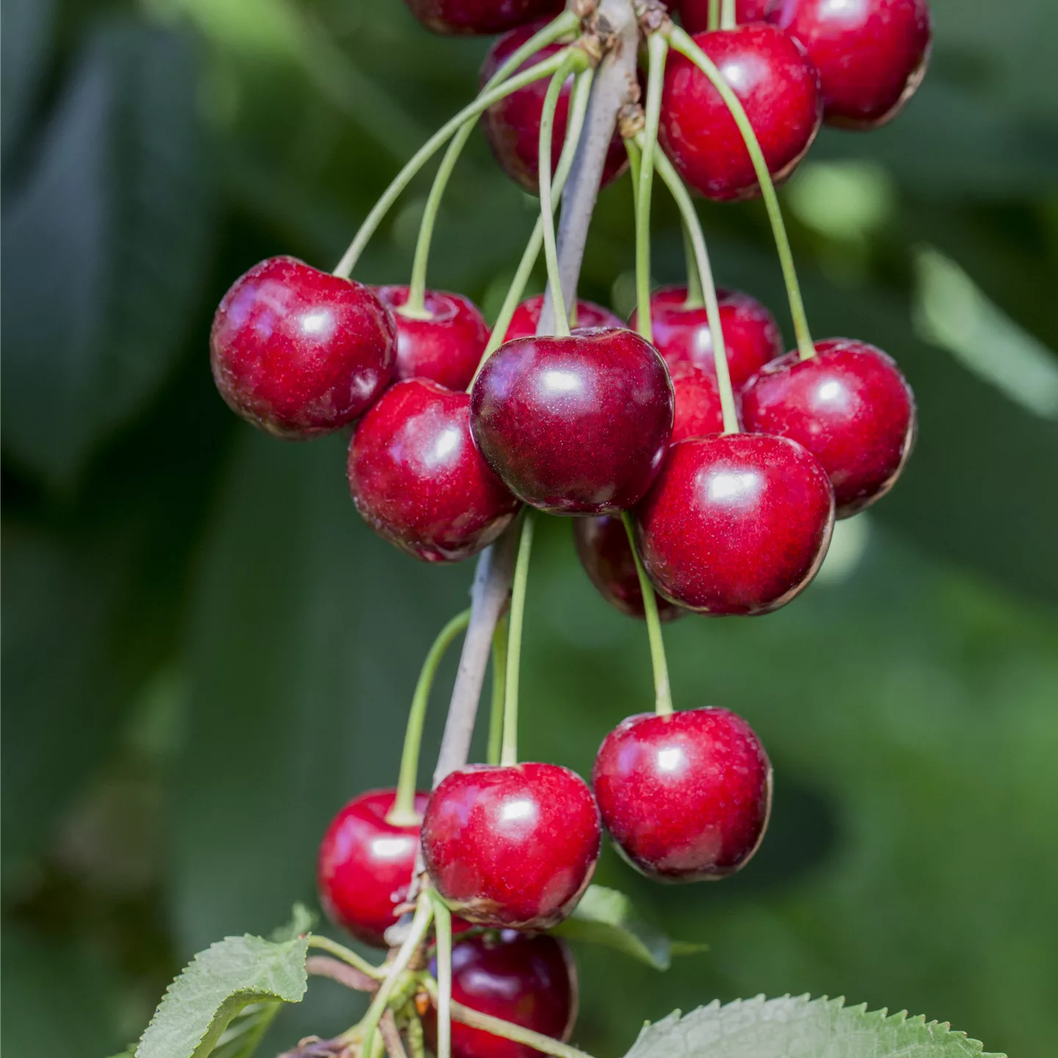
**Question:** Does the red cherry seen at (736, 523) measure wider than 0.04 m across?
**Answer:** no

**Question:** How wide is the dark red cherry seen at (574, 419) from the gripper's point of view? I need it in m.
**Answer:** around 0.022 m

**Question:** Need the closer of the green leaf seen at (621, 929) and the red cherry seen at (736, 523) to the camera.
**Answer:** the red cherry

